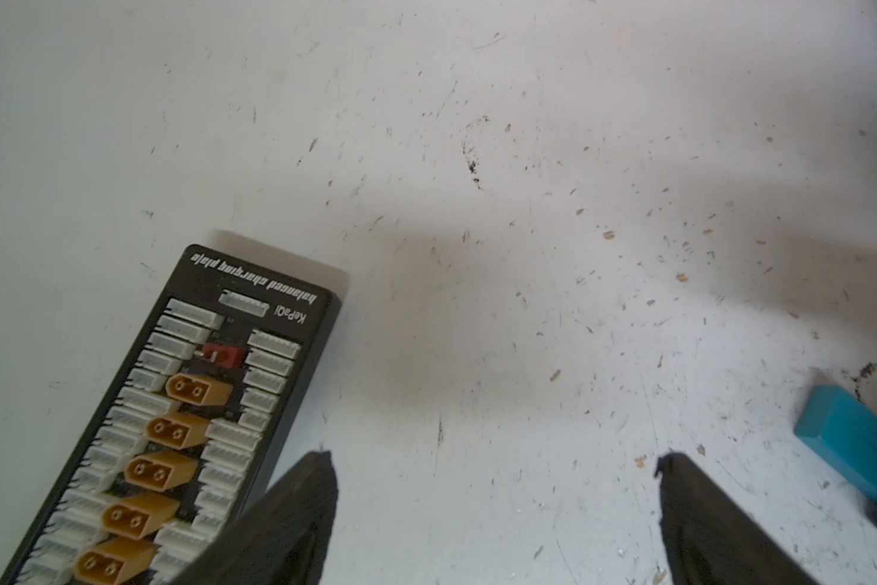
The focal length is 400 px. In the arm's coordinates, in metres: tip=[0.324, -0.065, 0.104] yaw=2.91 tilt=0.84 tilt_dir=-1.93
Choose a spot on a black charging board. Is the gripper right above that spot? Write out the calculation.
Black charging board: pixel (205, 417)
Spot straight below the gripper: (467, 439)
Gap right in the picture ≈ -0.109 m
Gap up in the picture ≈ 0.010 m
Picture right, in the arm's axes = (cos(yaw), sin(yaw)) = (cos(2.91), sin(2.91)) = (-0.973, 0.230)
Picture up, in the arm's axes = (-sin(yaw), cos(yaw)) = (-0.230, -0.973)
Move = gap right * picture right + gap up * picture up = -0.109 * (-0.973, 0.230) + 0.010 * (-0.230, -0.973) = (0.104, -0.035) m
Target = tip + move = (0.324, -0.065) + (0.104, -0.035) = (0.428, -0.100) m
Length of the move = sqrt(0.104^2 + (-0.035)^2) = 0.110 m
Lined up (within 0.02 m)? 0.110 >= 0.02, so no
